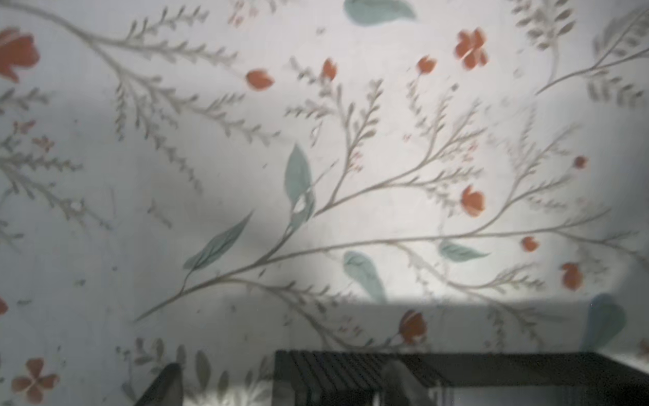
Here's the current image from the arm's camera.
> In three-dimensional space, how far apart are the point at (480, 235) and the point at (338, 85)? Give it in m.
~0.081 meters
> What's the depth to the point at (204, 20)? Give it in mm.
~118 millimeters
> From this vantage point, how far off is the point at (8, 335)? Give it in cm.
~9.7 centimeters
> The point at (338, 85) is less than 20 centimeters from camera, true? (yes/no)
yes
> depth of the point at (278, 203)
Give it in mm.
~125 millimeters
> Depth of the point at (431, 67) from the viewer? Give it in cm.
~14.7 centimeters
